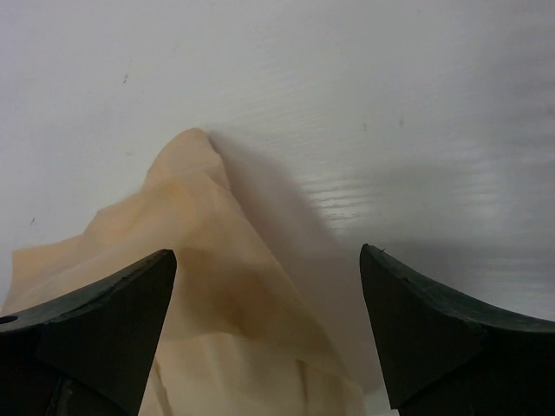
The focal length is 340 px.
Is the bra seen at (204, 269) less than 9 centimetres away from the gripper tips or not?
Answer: Yes.
